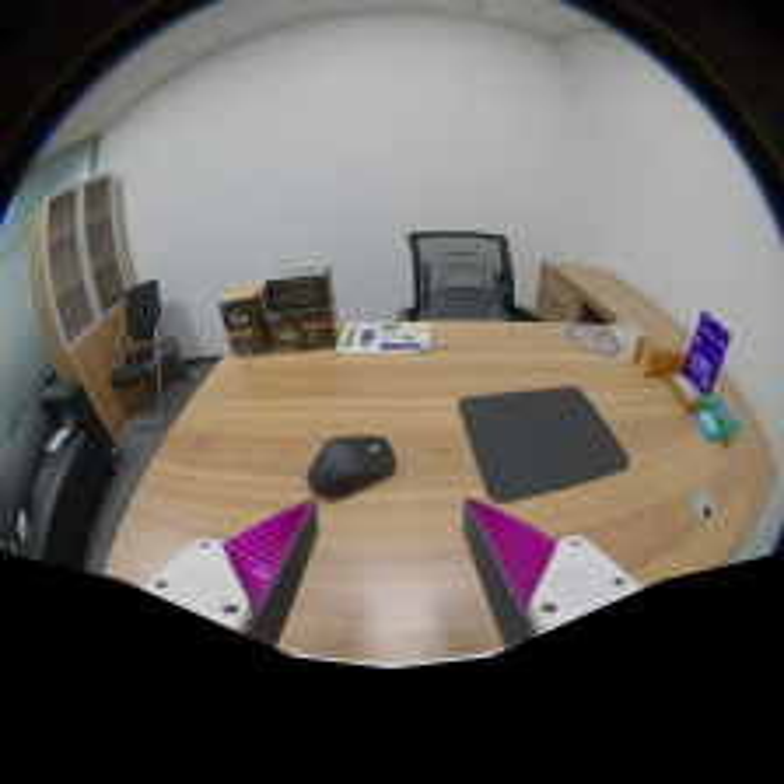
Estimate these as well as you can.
From one end to the other, the black mouse is roughly 11.3 centimeters.
The breadth of the black mouse is about 7.0 centimeters.
